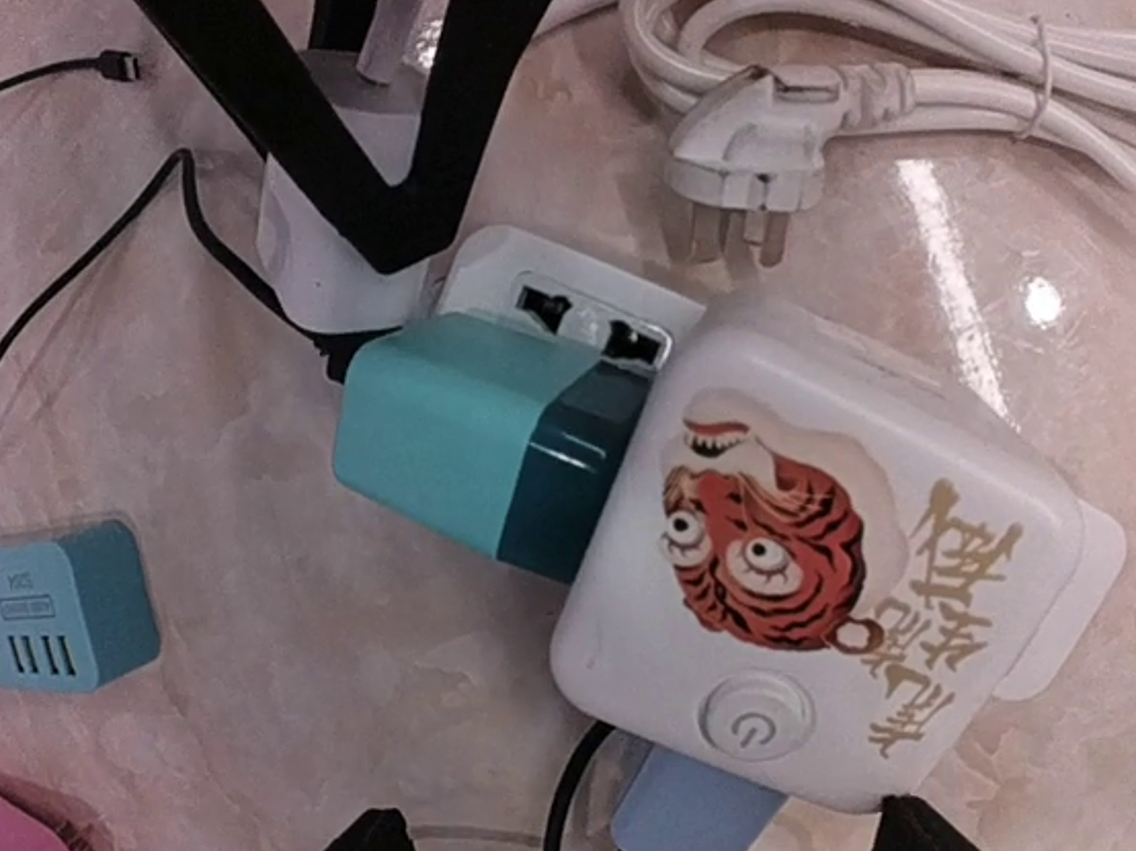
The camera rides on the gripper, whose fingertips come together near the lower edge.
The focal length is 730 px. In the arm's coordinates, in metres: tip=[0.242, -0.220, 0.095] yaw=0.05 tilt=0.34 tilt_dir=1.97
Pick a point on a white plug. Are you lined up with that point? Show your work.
White plug: pixel (747, 146)
Spot straight below the gripper: (658, 764)
Gap right in the picture ≈ 0.018 m
Gap up in the picture ≈ 0.111 m
Picture right, in the arm's axes = (cos(yaw), sin(yaw)) = (cos(0.05), sin(0.05)) = (0.999, 0.050)
Picture up, in the arm's axes = (-sin(yaw), cos(yaw)) = (-0.050, 0.999)
Move = gap right · picture right + gap up · picture up = 0.018 · (0.999, 0.050) + 0.111 · (-0.050, 0.999) = (0.012, 0.112) m
New position = tip + move = (0.242, -0.220) + (0.012, 0.112) = (0.254, -0.108) m
Distance to move = √(0.012² + 0.112²) = 0.113 m
Lined up (within 0.02 m)? 0.113 ≥ 0.02, so no
